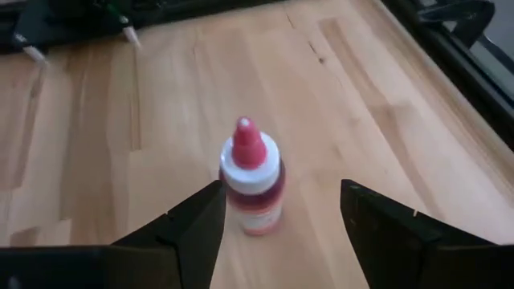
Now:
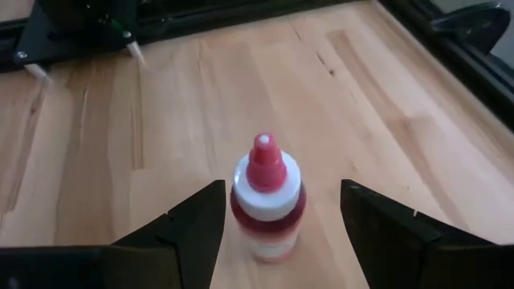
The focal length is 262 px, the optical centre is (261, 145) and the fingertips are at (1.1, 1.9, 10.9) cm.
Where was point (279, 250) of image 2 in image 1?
[264, 223]
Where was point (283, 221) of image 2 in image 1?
[265, 194]
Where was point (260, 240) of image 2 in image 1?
[246, 213]
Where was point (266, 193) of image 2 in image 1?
[248, 169]
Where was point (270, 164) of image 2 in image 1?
[251, 144]
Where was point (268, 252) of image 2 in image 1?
[254, 225]
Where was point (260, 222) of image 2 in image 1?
[244, 195]
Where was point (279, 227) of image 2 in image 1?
[262, 201]
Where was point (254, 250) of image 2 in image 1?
[241, 223]
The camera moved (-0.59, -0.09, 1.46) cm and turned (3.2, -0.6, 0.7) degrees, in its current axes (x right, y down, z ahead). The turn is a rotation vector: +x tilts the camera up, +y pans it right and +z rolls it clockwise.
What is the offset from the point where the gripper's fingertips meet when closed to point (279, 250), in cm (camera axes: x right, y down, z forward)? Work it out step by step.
Match in image 1: (264, 223)
Lens distortion: small
With the camera's turn undone = (264, 223) rotated by (-3.2, 0.6, -0.7) degrees = (268, 239)
Shift in x = 268 − 279 = -11 px
Pixels from centre = 268 − 261 = 7 px
Depth = (focal length × move right − pixels from centre × move ahead) ÷ shift = (262 × (-0.59) − 7 × 1.46) ÷ (-11) = (-154.58 − 10.22) ÷ (-11) = -164.8 ÷ (-11) = 15.0 cm
Right of the camera = (x − centre x) × depth ÷ focal length = (279 − 261) × 15.0 ÷ 262 = 1.0 cm
Down from the camera = (y − centre y) × depth ÷ focal length = (250 − 145) × 15.0 ÷ 262 = 6.0 cm
From the fingertips = (right, down, depth) − fingertips = (1.0, 6.0, 15.0) − (1.1, 1.9, 10.9) = (-0.1, 4.1, 4.1) cm
Is that point where the fingertips would close? no
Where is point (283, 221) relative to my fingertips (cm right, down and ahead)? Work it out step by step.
Match in image 1: (265, 194)
Lens distortion: small, but the parallax is too slight for a reliable depth
Depth by eye ≈ 10.8 cm
Right of the camera = (x − centre x) × depth ÷ focal length = (283 − 261) × 10.8 ÷ 262 = 0.9 cm
Down from the camera = (y − centre y) × depth ÷ focal length = (221 − 145) × 10.8 ÷ 262 = 3.1 cm
From the fingertips = (right, down, depth) − fingertips = (0.9, 3.1, 10.8) − (1.1, 1.9, 10.9) = (-0.2, 1.2, -0.1) cm
Is that point where the fingertips would close? maybe
